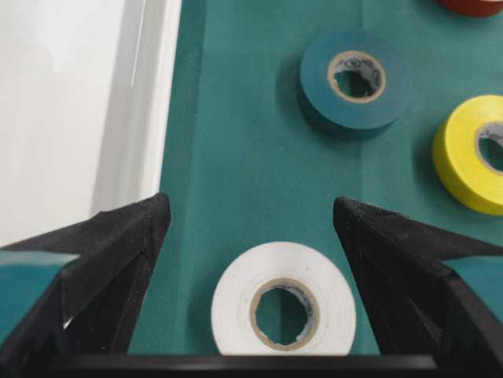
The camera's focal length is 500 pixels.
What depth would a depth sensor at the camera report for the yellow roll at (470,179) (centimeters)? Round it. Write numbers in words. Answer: twenty-nine centimetres
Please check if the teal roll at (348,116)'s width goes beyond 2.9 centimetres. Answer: yes
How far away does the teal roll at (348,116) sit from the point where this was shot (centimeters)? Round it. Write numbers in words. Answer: thirty centimetres
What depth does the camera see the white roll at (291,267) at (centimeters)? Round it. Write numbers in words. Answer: twenty-seven centimetres
